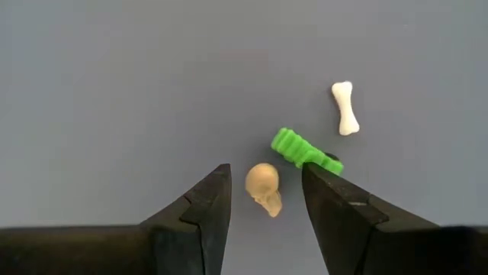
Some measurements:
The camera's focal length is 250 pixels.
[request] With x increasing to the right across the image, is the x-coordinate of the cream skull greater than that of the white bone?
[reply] no
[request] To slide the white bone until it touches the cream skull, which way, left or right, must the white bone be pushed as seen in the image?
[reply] left
